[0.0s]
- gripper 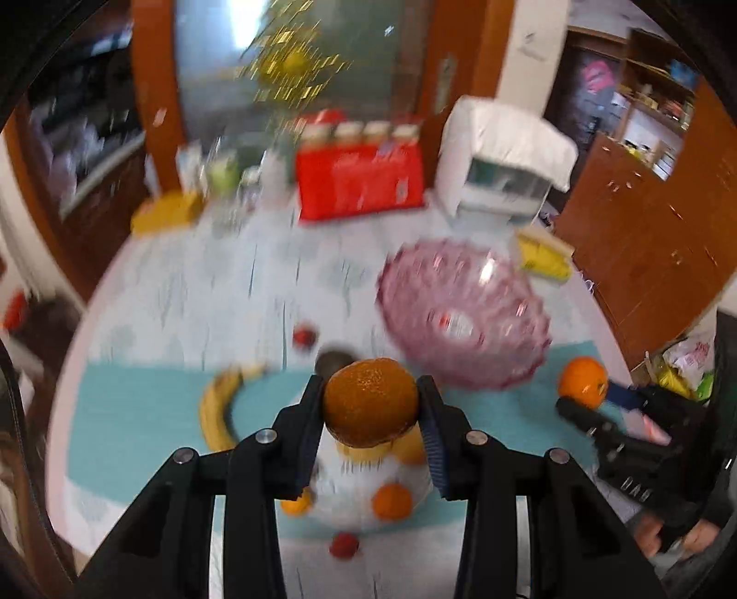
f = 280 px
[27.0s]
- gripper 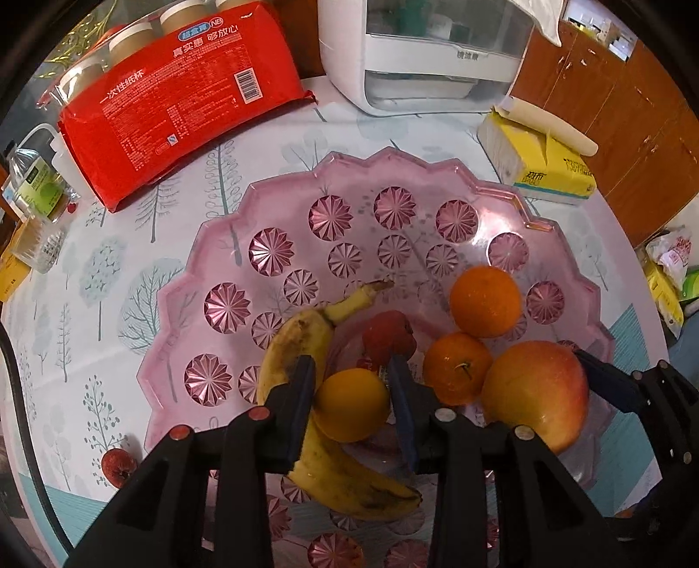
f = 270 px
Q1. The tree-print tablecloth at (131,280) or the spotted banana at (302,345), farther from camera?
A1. Probably the tree-print tablecloth.

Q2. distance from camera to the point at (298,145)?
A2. It's 255 millimeters away.

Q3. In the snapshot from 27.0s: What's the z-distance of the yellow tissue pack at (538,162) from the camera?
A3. 193 millimeters from the camera.

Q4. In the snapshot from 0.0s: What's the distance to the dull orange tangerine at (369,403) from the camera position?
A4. I'd say 95 millimeters.

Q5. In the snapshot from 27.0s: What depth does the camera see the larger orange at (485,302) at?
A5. It's 137 millimeters away.

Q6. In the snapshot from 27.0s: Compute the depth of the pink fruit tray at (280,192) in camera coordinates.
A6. Somewhere near 150 millimeters.

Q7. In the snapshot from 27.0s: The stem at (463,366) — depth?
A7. 135 millimeters or so.

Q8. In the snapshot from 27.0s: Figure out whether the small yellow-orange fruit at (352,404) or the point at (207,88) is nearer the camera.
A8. The small yellow-orange fruit at (352,404) is the nearer one.

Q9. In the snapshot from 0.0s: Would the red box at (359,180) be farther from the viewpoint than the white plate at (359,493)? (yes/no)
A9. yes

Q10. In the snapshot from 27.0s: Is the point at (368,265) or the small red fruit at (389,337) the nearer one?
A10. The small red fruit at (389,337), by the look of it.

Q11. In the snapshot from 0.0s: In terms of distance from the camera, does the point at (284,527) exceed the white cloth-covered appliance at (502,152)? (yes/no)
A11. no

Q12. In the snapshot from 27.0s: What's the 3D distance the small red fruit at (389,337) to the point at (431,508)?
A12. Looks like 113 millimeters.

